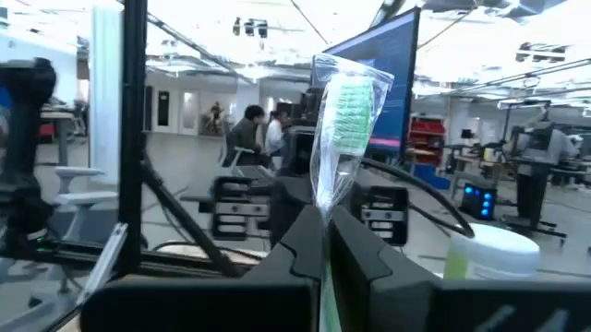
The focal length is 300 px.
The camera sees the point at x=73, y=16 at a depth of 15.0 ft.
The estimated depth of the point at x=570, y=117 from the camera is 15.3 ft.
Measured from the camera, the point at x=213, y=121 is 16.6 ft away.
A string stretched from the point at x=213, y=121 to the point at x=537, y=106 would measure 17.2 ft.
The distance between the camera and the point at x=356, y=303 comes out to 0.2 ft.
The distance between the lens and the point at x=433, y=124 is 17.2 ft.
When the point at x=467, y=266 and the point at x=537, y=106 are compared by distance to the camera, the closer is the point at x=467, y=266.
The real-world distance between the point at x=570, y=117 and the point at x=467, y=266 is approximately 19.5 ft.
